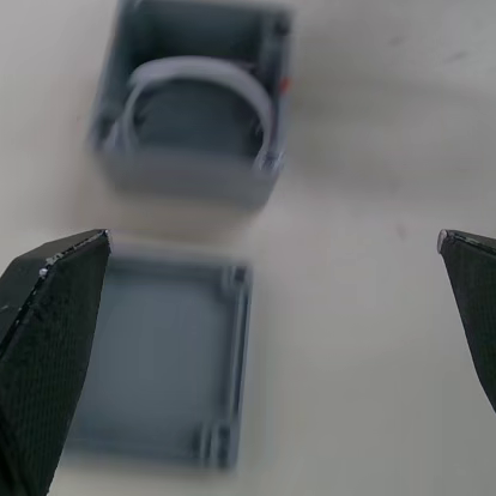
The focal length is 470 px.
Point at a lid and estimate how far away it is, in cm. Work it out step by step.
Pixel: (162, 358)
Endpoints: (150, 460), (177, 256)
Size in pixels = sqrt((177 - 150)**2 + (460 - 256)**2) = 206 px
Physical size ~ 7.5 cm
Depth = focal length * physical size / size in pixels = 470 * 7.5 / 206 = 17.1 cm
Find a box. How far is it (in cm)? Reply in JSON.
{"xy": [192, 113], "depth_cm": 21.4}
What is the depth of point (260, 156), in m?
0.180
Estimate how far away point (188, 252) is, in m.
0.199
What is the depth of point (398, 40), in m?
0.244
